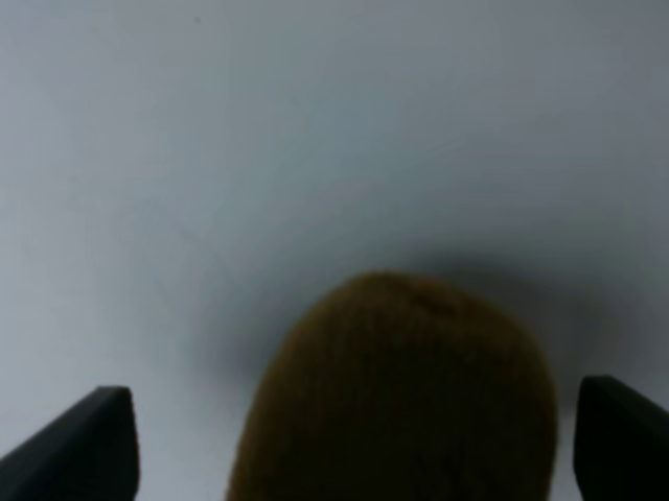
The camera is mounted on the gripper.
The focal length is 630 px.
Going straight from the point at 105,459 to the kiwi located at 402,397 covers 51mm.
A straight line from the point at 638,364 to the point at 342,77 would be 90mm long.
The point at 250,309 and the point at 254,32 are 59mm apart.
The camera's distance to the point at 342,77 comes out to 131mm.
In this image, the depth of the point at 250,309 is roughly 141mm.
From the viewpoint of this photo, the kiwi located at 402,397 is 106mm away.
